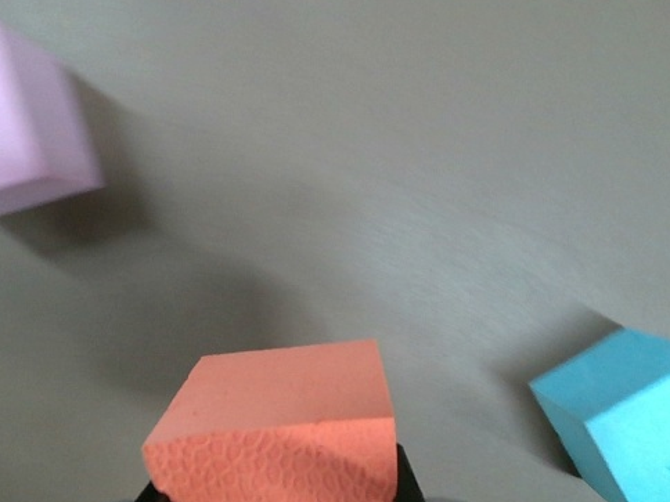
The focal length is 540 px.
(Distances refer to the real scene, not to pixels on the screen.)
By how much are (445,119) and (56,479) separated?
0.880 ft

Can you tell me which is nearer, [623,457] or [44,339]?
[623,457]

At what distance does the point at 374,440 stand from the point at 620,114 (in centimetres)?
22.9

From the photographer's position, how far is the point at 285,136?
0.264 meters

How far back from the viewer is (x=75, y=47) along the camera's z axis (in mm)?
259

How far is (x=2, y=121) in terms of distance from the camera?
0.201 metres

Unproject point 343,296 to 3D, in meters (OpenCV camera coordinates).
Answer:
(0.004, 0.023, 0.268)

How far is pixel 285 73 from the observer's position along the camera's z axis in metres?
0.263

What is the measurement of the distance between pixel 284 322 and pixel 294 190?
0.066 metres

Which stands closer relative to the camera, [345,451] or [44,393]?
[345,451]

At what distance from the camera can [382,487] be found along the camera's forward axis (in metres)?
0.120

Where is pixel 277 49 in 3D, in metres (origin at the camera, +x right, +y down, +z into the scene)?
(-0.028, -0.098, 0.262)

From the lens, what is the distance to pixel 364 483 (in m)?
0.120

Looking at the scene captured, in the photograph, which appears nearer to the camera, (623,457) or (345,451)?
(345,451)

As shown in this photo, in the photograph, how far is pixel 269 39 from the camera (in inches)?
10.30

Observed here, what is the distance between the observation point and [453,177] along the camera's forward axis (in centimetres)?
26.7

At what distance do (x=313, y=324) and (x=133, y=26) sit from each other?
16.9 centimetres

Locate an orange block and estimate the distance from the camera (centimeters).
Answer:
(273, 455), 11.9 centimeters
